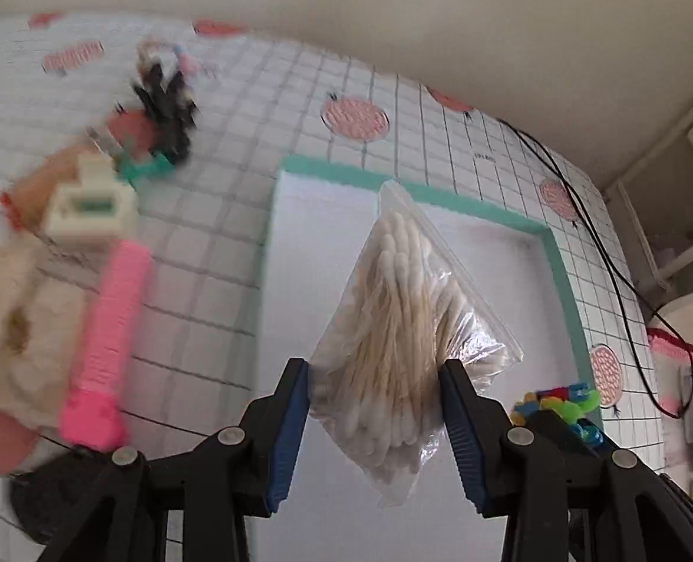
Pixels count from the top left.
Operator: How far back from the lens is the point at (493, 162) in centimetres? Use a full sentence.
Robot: The point at (493, 162) is at a depth of 34.7 cm.
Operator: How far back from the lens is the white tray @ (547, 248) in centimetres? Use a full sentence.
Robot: The white tray @ (547, 248) is at a depth of 27.4 cm.
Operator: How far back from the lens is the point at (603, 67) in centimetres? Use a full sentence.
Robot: The point at (603, 67) is at a depth of 33.3 cm.
